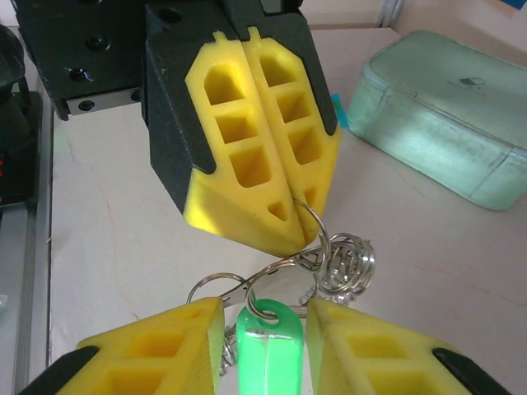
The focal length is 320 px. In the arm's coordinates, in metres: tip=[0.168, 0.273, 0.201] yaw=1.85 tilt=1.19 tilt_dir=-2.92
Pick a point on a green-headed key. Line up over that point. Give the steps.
Green-headed key: at (269, 349)
Spot straight below the gripper: (259, 331)
Error right in the image ≈ 0.004 m
Error up in the image ≈ -0.003 m
Image right, in the arm's axes = (cos(yaw), sin(yaw)) = (cos(1.85), sin(1.85)) = (-0.276, 0.961)
Image up, in the arm's axes = (-sin(yaw), cos(yaw)) = (-0.961, -0.276)
Move = error right × image right + error up × image up = 0.004 × (-0.276, 0.961) + (-0.003) × (-0.961, -0.276) = (0.002, 0.005) m
Goal = tip + move = (0.168, 0.273) + (0.002, 0.005) = (0.170, 0.278) m
Distance to move = √(0.002² + 0.005²) = 0.005 m
Lined up to begin with (within 0.02 m)? 0.005 < 0.02, so yes
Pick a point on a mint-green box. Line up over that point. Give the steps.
Mint-green box: at (444, 114)
Spot straight below the gripper: (259, 331)
Error right in the image ≈ 0.226 m
Error up in the image ≈ 0.289 m
Image right, in the arm's axes = (cos(yaw), sin(yaw)) = (cos(1.85), sin(1.85)) = (-0.276, 0.961)
Image up, in the arm's axes = (-sin(yaw), cos(yaw)) = (-0.961, -0.276)
Move = error right × image right + error up × image up = 0.226 × (-0.276, 0.961) + 0.289 × (-0.961, -0.276) = (-0.340, 0.137) m
Goal = tip + move = (0.168, 0.273) + (-0.340, 0.137) = (-0.172, 0.410) m
Distance to move = √((-0.340)² + 0.137²) = 0.367 m
Lined up to begin with (within 0.02 m)? 0.367 ≥ 0.02, so no
